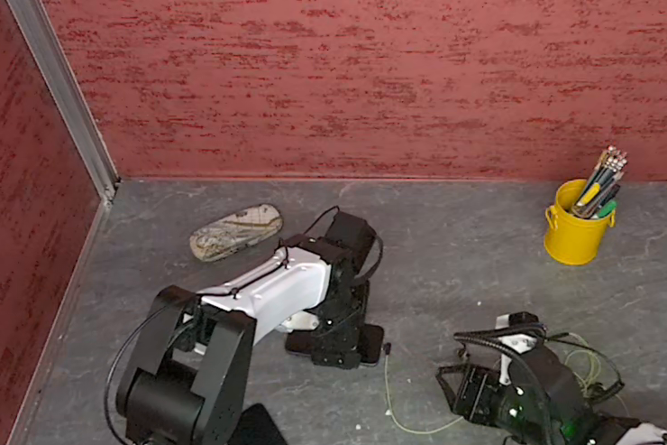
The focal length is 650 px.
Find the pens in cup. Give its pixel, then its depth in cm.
(598, 197), 104.7 cm
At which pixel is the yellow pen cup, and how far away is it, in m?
(573, 239), 1.095 m
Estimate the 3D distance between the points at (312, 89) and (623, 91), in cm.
52.9
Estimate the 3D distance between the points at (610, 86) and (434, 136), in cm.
31.2
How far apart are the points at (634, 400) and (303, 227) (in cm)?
61.9
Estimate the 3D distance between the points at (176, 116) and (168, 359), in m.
0.666
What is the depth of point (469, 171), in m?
1.254
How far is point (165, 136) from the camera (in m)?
1.195
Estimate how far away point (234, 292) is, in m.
0.613
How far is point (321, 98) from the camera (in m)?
1.118
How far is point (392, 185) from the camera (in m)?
1.245
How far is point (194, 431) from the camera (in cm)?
55.0
